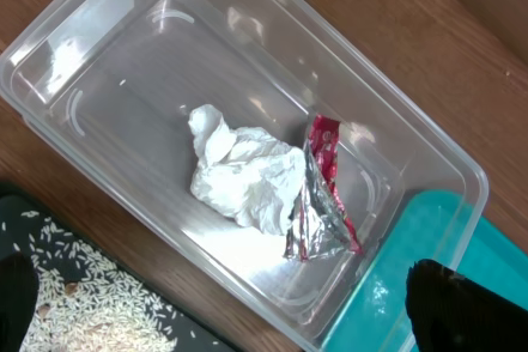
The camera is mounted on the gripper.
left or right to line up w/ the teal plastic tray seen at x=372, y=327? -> Right
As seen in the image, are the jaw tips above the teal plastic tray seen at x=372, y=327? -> Yes
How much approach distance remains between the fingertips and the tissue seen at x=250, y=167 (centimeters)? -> 20.2cm
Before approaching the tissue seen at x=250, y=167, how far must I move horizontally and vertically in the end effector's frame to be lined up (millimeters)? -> 22mm to the right and 88mm down
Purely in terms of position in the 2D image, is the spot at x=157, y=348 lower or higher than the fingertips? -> Lower
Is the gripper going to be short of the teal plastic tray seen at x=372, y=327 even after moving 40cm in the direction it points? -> No
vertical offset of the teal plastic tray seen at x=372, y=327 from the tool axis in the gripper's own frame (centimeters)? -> 24.4cm down
